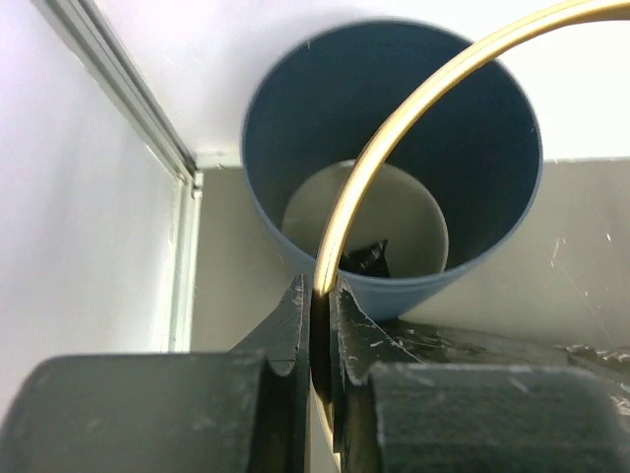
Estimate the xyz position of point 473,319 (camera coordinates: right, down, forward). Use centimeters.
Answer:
(19.6, 10.5, 48.7)

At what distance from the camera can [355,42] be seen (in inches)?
13.17

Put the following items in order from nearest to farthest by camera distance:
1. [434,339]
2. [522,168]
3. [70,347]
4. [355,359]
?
1. [355,359]
2. [522,168]
3. [70,347]
4. [434,339]

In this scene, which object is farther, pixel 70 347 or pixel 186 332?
pixel 186 332

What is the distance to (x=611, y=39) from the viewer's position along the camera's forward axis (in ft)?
1.312

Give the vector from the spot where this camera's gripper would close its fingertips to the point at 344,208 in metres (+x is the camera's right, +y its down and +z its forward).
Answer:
(0.007, -0.028, -0.024)

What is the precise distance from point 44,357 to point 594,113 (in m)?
0.673

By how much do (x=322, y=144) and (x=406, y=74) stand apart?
0.476 feet

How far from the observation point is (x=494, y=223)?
13.41 inches

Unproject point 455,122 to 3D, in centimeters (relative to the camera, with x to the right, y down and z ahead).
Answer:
(13.5, -11.4, 38.1)

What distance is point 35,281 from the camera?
0.292 m

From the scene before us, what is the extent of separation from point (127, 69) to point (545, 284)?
1.840 ft

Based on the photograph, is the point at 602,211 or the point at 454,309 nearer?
the point at 454,309

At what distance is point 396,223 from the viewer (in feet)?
1.733

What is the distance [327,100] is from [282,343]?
357mm

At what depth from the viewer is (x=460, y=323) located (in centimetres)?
48.5

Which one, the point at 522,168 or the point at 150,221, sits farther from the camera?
the point at 150,221

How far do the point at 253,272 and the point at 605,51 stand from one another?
0.480 meters

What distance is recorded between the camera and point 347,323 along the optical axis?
0.097m

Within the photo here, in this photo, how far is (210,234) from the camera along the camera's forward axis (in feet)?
1.734

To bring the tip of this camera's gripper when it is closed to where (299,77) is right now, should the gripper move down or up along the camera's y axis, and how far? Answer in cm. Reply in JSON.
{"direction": "up", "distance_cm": 16.4}

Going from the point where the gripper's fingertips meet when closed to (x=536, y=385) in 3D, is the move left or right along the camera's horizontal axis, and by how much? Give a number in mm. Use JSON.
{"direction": "right", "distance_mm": 17}

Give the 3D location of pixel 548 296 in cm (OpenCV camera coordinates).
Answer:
(29.7, 7.6, 49.5)

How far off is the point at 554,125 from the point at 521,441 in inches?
24.12

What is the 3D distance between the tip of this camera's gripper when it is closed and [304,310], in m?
0.043

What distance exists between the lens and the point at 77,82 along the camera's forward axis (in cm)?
34.8

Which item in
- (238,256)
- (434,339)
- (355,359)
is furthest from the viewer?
(238,256)
